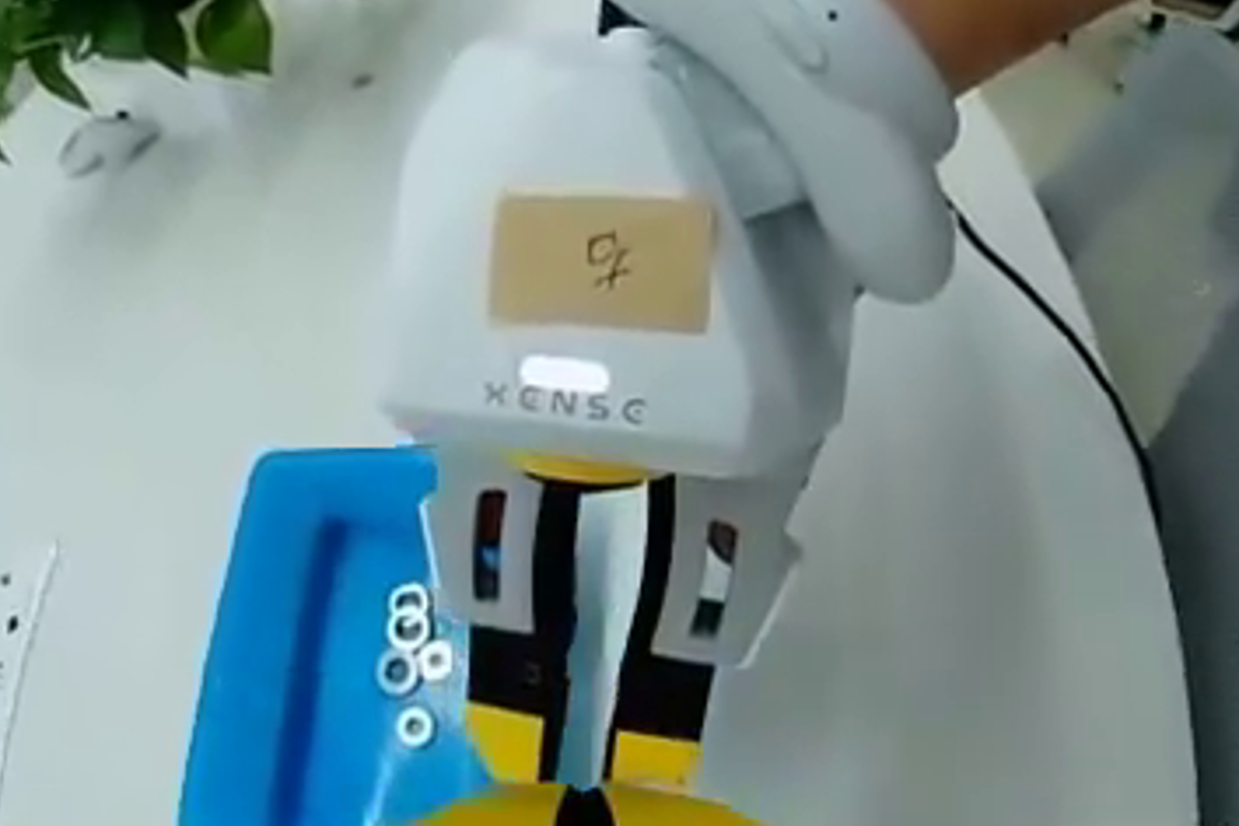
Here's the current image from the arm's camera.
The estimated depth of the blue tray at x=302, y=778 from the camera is 10.4 in.
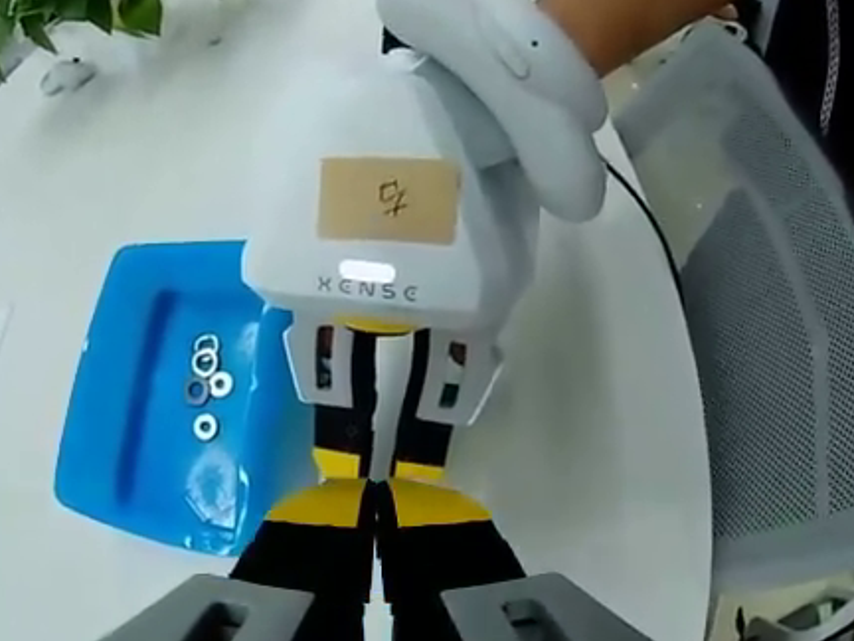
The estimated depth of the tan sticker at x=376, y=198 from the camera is 2.9 in.
